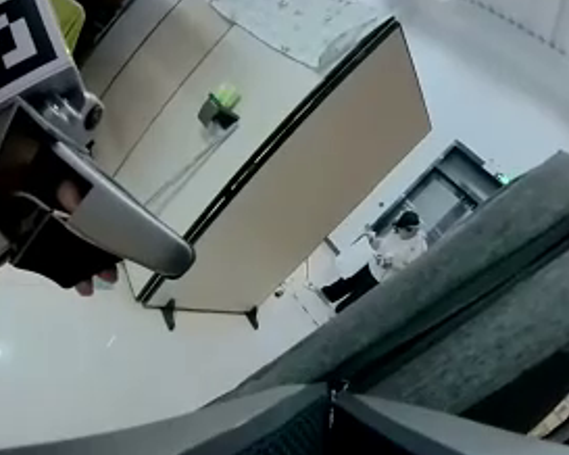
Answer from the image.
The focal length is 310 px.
- I'd like to know which is nearer the camera: the zipper at (492, 293) or pixel (474, 428). Answer in a sentence.
- In the depth comparison of the zipper at (492, 293) and pixel (474, 428), the closer one is pixel (474, 428).
- I'd like to know which is nearer the camera: pixel (442, 328) or pixel (419, 97). Answer in a sentence.
- In the depth comparison of pixel (442, 328) and pixel (419, 97), the closer one is pixel (442, 328).
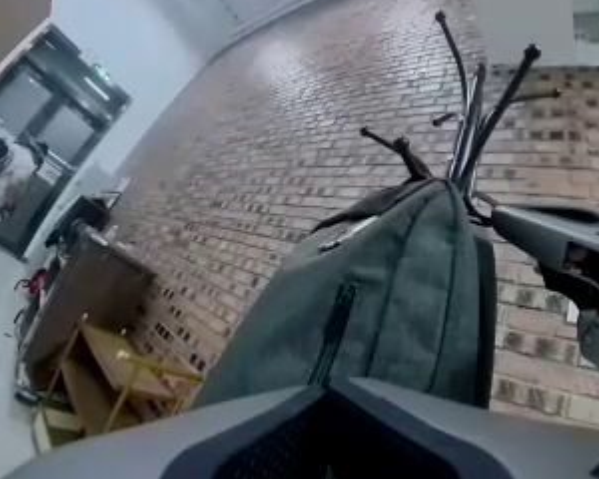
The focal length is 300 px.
- I'd like to know which is nearer the camera: pixel (176, 294) or the bag at (398, 300). Answer in a sentence.
- In the depth comparison of pixel (176, 294) and the bag at (398, 300), the closer one is the bag at (398, 300).
- I'd like to know which is nearer the camera: pixel (242, 304) or pixel (98, 74). Answer in a sentence.
- In the depth comparison of pixel (242, 304) and pixel (98, 74), the closer one is pixel (242, 304).
